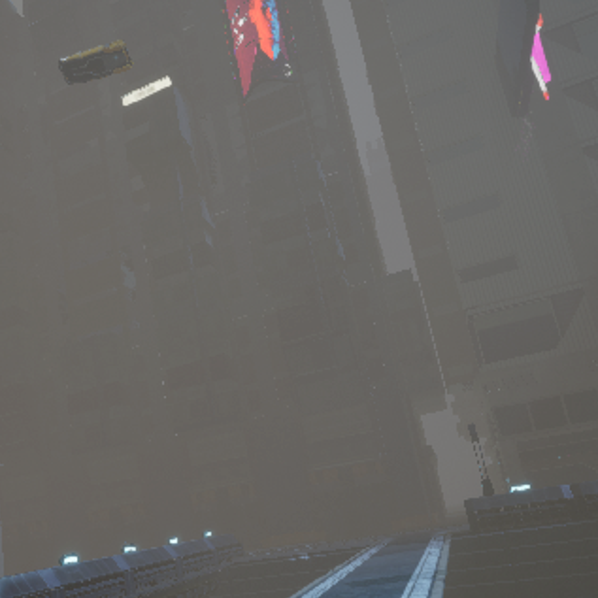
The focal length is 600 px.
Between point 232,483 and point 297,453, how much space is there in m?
6.76

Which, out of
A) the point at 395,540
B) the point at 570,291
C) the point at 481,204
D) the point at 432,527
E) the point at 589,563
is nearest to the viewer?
the point at 589,563

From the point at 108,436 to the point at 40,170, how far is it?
36601 millimetres

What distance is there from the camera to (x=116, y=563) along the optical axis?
27727 mm

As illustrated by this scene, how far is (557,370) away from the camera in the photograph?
53.9 metres

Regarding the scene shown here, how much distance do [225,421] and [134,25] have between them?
153ft

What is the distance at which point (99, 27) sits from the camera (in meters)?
78.1

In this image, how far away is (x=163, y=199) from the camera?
219 feet

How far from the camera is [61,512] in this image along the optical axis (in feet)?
197

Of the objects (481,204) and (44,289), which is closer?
(481,204)

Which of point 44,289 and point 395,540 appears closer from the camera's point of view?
point 395,540

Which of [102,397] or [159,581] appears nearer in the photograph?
[159,581]

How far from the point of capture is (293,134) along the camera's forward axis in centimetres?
6569

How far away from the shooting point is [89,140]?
73700 mm

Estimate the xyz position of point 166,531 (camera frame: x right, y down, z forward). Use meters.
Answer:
(-13.34, 23.44, 56.94)

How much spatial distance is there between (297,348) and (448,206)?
19077mm

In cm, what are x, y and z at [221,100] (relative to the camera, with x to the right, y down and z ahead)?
(-918, -2139, 7013)

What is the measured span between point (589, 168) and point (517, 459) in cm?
2556

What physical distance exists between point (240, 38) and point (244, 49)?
102 inches

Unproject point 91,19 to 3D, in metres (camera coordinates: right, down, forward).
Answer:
(-26.78, -34.72, 78.74)

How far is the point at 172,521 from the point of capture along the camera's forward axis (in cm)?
5709

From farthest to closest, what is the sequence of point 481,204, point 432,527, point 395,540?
1. point 481,204
2. point 432,527
3. point 395,540

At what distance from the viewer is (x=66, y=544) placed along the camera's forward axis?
58.9 metres
